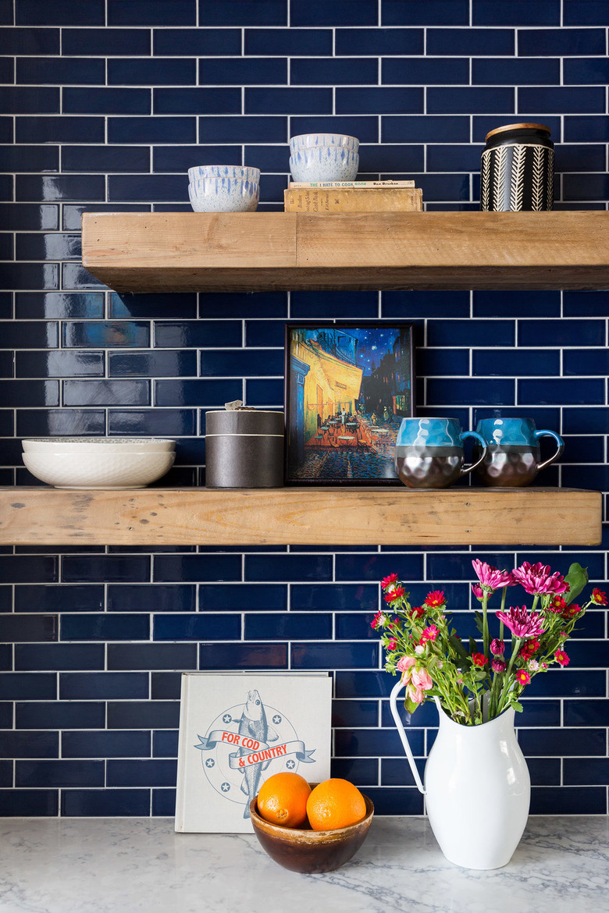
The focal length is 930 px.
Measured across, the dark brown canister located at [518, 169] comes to 0.1 meters.
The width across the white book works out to 0.3 meters.
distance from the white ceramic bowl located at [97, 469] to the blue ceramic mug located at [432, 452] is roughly 0.5 meters
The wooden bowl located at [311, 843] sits 1.4 meters from the camera.
